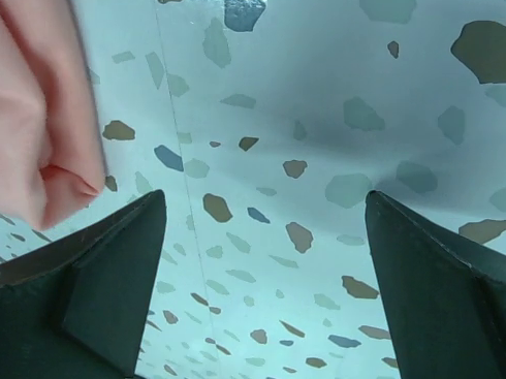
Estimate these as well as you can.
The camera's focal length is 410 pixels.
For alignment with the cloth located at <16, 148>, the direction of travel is left.
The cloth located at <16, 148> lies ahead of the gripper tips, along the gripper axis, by 0.025m.
